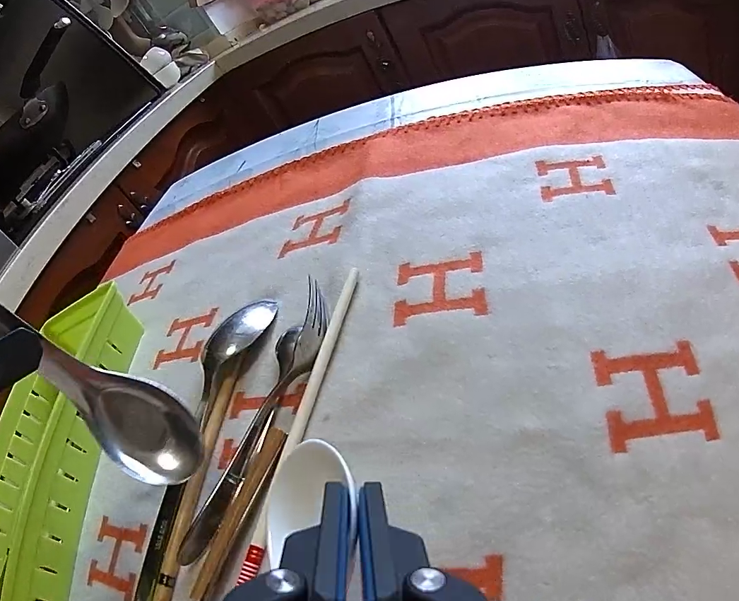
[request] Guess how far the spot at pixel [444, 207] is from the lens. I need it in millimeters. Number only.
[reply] 255
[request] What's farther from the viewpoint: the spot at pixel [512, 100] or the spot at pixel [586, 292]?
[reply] spot at pixel [512, 100]
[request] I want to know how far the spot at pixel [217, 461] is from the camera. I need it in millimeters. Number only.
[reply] 189
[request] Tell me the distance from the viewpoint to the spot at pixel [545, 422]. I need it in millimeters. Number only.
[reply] 144
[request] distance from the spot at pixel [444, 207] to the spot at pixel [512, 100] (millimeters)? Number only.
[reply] 173
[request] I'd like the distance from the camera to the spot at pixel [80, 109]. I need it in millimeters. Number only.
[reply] 767
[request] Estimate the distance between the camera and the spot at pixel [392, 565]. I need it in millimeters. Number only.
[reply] 77
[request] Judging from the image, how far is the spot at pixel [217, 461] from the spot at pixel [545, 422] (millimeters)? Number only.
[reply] 150
